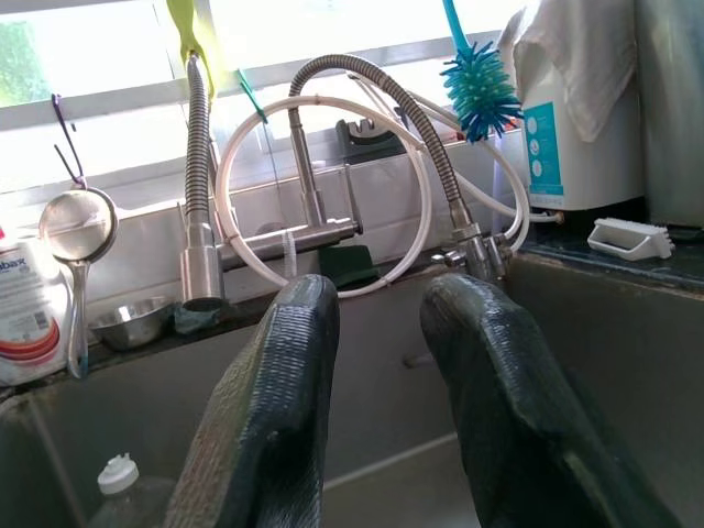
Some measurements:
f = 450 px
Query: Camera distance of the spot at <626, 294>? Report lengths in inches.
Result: 14.1 inches.
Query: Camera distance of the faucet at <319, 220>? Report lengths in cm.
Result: 49.0 centimeters.
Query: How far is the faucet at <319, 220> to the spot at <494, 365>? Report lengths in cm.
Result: 43.3 centimeters.
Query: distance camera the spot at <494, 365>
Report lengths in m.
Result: 0.065 meters.
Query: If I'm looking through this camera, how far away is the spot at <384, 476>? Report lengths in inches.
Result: 20.2 inches.
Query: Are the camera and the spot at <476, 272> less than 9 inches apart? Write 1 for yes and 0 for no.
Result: 0
